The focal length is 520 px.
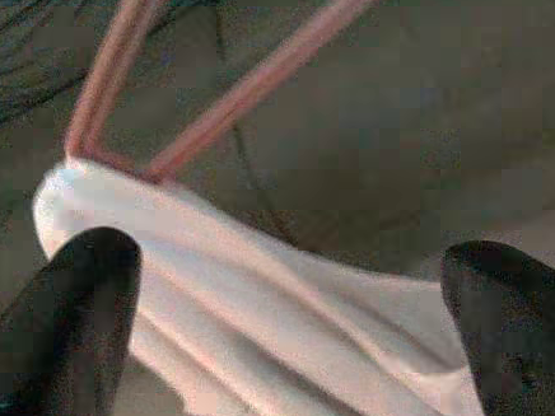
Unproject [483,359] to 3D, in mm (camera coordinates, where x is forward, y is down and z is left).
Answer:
(86, 25, -34)

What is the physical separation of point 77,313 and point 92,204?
0.417 ft

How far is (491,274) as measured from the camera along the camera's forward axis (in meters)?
0.08

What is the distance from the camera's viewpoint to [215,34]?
2.389 ft

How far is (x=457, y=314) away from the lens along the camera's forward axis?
96 mm

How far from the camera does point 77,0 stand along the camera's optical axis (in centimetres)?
83.9

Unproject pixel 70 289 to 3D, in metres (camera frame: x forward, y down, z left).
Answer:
(0.071, 0.011, 0.029)

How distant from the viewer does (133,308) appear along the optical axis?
0.09 meters

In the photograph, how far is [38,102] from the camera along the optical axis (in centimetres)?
88.2

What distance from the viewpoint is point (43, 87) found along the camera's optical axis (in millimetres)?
873

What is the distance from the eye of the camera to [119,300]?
0.08 meters

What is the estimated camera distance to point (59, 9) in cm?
84.1

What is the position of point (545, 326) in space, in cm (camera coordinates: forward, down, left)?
(6.9, 1.6, -3.6)
